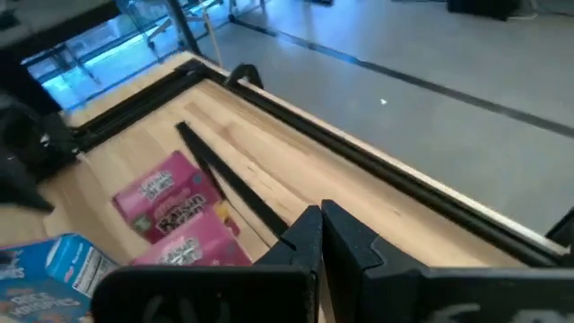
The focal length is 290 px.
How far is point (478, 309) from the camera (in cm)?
3.6
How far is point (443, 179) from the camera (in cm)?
142.7
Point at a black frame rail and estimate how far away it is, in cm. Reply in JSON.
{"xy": [534, 254], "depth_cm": 30.4}
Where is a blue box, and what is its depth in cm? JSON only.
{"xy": [52, 274], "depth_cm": 21.5}
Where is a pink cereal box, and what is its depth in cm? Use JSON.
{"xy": [170, 194], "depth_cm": 24.8}
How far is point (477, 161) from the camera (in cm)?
146.6
